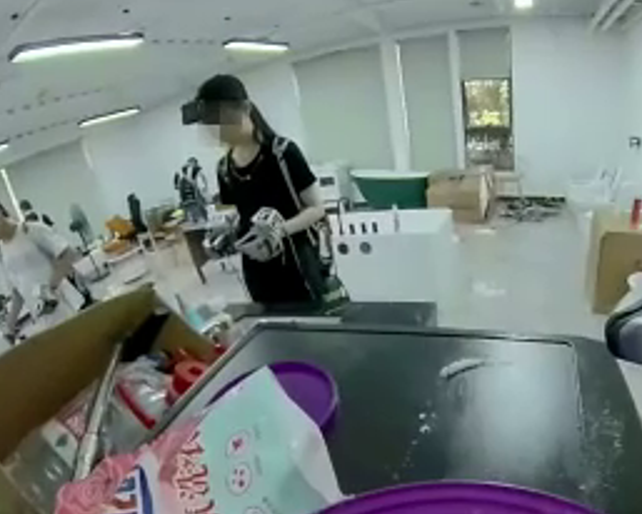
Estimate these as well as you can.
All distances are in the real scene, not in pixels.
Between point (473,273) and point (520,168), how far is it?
About 2.35 m.

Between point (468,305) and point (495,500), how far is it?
About 3.02 m.

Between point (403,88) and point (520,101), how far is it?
About 1.73 m.

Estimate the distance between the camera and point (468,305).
About 2.87 m.

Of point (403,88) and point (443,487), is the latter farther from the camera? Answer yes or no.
No.

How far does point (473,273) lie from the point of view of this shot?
About 3.41 m.

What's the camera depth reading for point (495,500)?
About 0.09 m.

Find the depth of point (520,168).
About 4.82 m.

